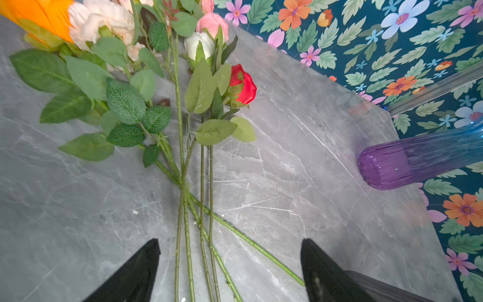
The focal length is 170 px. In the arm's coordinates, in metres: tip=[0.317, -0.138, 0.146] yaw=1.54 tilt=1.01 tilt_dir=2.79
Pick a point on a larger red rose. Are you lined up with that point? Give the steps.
Larger red rose: pixel (249, 91)
Spot straight below the gripper: (186, 245)
Error right in the picture ~ 0.070 m
Error up in the picture ~ 0.213 m
Picture right, in the arm's axes = (cos(yaw), sin(yaw)) = (cos(1.54), sin(1.54)) = (0.031, 1.000)
Picture up, in the arm's axes = (-sin(yaw), cos(yaw)) = (-1.000, 0.031)
Move = error right * picture right + error up * picture up = 0.070 * (0.031, 1.000) + 0.213 * (-1.000, 0.031) = (-0.211, 0.077) m
New position = tip + move = (0.317, -0.138) + (-0.211, 0.077) = (0.106, -0.061) m
Length of the move = sqrt((-0.211)**2 + 0.077**2) = 0.225 m
Lined up (within 0.02 m)? 0.225 >= 0.02, so no
